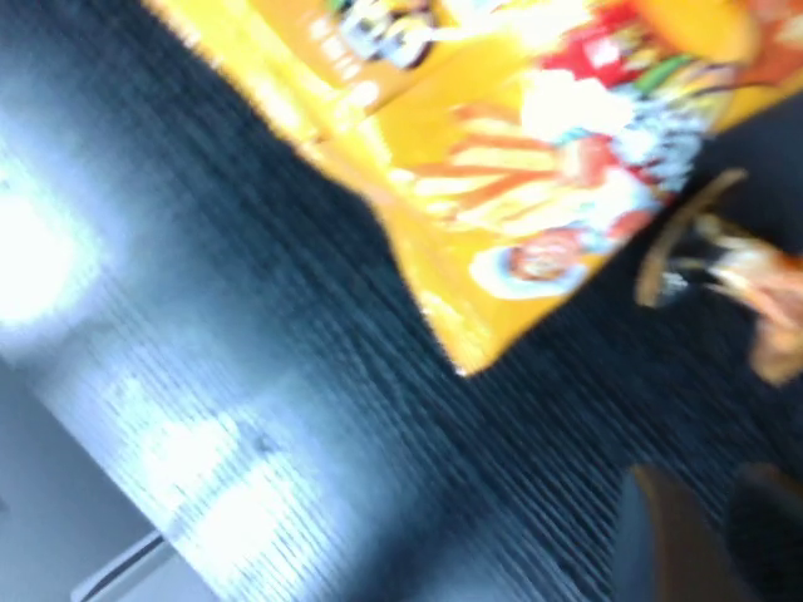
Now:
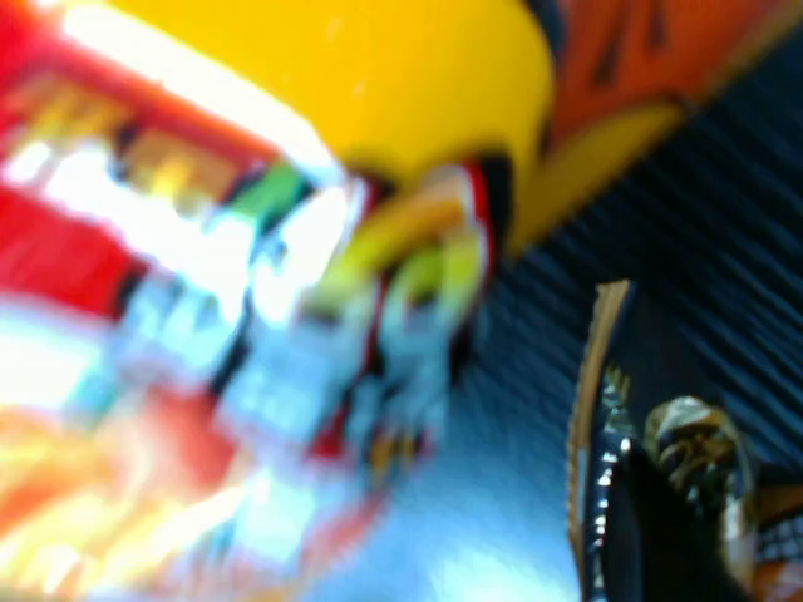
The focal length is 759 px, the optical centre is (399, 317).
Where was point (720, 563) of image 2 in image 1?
on the gripper
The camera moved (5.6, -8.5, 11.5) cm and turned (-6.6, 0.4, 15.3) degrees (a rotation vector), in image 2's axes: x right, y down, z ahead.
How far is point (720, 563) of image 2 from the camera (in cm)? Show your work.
Match in image 1: it moves with the camera, so can't triangulate
Estimated depth ≈ 8.8 cm
